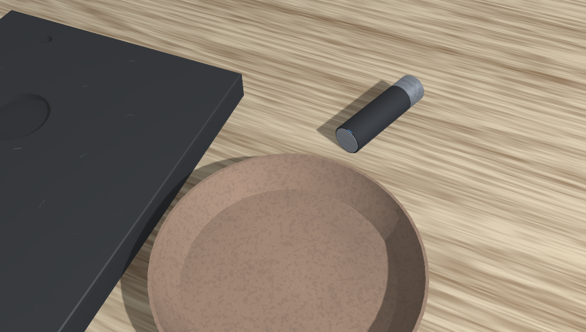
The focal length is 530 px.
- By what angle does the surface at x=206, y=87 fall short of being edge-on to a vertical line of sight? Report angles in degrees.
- 90°.
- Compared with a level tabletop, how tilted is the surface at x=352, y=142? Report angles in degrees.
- 89°.
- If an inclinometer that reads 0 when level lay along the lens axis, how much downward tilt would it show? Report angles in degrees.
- 51°.
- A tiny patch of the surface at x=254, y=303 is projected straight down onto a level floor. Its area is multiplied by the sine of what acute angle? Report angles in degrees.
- 90°.
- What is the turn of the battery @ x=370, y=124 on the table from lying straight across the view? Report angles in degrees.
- 45°.
